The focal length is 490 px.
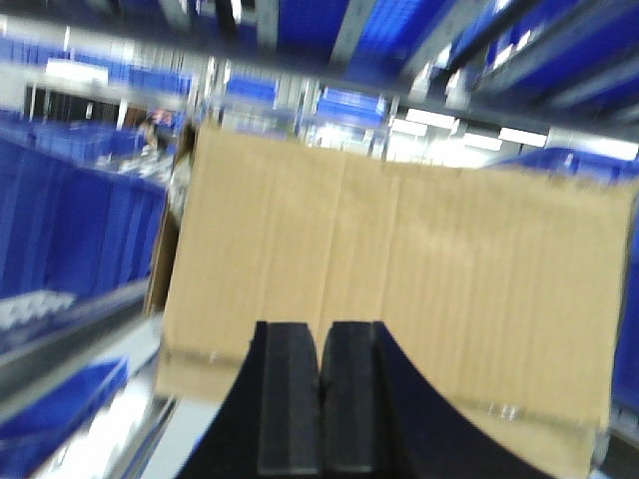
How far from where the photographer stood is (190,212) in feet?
1.153

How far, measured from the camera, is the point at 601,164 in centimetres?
71.8

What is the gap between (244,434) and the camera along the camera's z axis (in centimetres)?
7.6

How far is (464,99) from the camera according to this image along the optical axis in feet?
3.686

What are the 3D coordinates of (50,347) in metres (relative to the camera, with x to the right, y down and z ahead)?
(-0.199, 0.094, 0.368)

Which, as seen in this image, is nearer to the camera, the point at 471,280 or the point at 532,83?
the point at 471,280

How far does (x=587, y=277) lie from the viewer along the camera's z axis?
13.62 inches

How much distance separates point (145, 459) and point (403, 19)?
0.818m

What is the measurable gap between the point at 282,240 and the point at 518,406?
0.200 m

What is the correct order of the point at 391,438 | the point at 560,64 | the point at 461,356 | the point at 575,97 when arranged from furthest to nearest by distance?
1. the point at 575,97
2. the point at 560,64
3. the point at 461,356
4. the point at 391,438

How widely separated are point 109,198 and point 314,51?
56.9 centimetres

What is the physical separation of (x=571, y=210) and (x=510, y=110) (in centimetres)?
87.6

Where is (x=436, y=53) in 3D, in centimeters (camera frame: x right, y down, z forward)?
(22.8, -32.2, 93.7)

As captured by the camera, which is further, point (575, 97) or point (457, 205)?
point (575, 97)

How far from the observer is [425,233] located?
350 mm

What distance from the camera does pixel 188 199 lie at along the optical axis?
35.3 cm

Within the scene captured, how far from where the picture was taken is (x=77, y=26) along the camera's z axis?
91.6 centimetres

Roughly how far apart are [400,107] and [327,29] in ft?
0.862

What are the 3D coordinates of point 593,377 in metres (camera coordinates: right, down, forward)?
(0.191, 0.108, 0.342)

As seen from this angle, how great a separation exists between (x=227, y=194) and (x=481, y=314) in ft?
0.654

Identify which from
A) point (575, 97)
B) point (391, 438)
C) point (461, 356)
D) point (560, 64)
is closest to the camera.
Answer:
point (391, 438)

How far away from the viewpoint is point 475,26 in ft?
2.954

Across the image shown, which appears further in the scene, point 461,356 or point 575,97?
point 575,97
